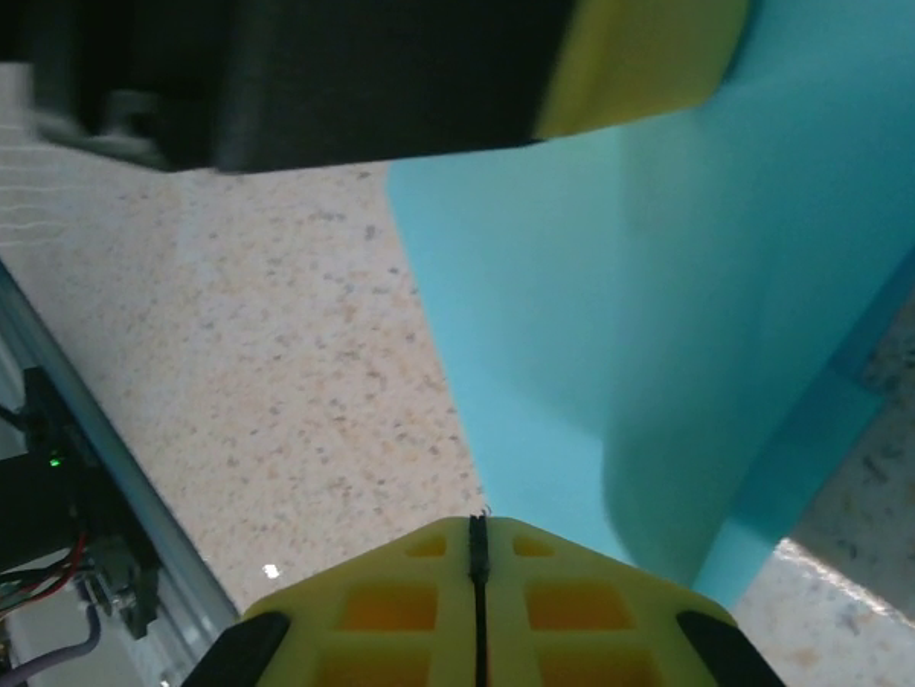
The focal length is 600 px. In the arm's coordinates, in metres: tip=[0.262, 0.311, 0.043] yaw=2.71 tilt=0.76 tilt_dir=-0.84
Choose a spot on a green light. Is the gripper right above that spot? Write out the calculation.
Green light: pixel (54, 461)
Going straight down, the gripper lands at: (596, 474)
Error right in the image ≈ -0.355 m
Error up in the image ≈ -0.091 m, after correcting for the viewing angle (in raw pixels, the point is above the landing spot)
Image right, in the arm's axes = (cos(yaw), sin(yaw)) = (cos(2.71), sin(2.71)) = (-0.908, 0.418)
Image up, in the arm's axes = (-sin(yaw), cos(yaw)) = (-0.418, -0.908)
Move = error right · image right + error up · image up = -0.355 · (-0.908, 0.418) + (-0.091) · (-0.418, -0.908) = (0.360, -0.066) m
Goal = tip + move = (0.262, 0.311) + (0.360, -0.066) = (0.622, 0.245) m
Length of the move = √(0.360² + (-0.066)²) = 0.366 m
Lined up (within 0.02 m)? 0.366 ≥ 0.02, so no
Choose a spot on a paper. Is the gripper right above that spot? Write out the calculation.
Paper: pixel (592, 336)
Going straight down, the gripper lands at: (596, 474)
Error right in the image ≈ -0.002 m
Error up in the image ≈ 0.028 m
Image right, in the arm's axes = (cos(yaw), sin(yaw)) = (cos(2.71), sin(2.71)) = (-0.908, 0.418)
Image up, in the arm's axes = (-sin(yaw), cos(yaw)) = (-0.418, -0.908)
Move = error right · image right + error up · image up = -0.002 · (-0.908, 0.418) + 0.028 · (-0.418, -0.908) = (-0.010, -0.026) m
Goal = tip + move = (0.262, 0.311) + (-0.010, -0.026) = (0.252, 0.285) m
Length of the move = √((-0.010)² + (-0.026)²) = 0.028 m
Lined up (within 0.02 m)? 0.028 ≥ 0.02, so no
